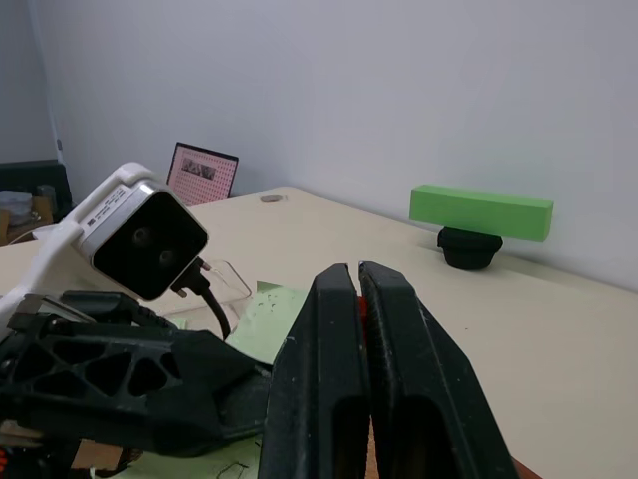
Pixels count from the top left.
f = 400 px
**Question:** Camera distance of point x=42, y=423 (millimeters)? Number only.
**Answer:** 89

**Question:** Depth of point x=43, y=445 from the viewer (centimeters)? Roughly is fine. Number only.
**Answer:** 10

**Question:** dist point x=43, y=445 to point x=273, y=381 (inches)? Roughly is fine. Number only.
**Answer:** 3

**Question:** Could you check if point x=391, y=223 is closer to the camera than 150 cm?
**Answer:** Yes.

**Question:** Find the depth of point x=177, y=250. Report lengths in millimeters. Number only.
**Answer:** 163

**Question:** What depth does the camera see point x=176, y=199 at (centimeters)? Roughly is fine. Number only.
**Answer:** 16

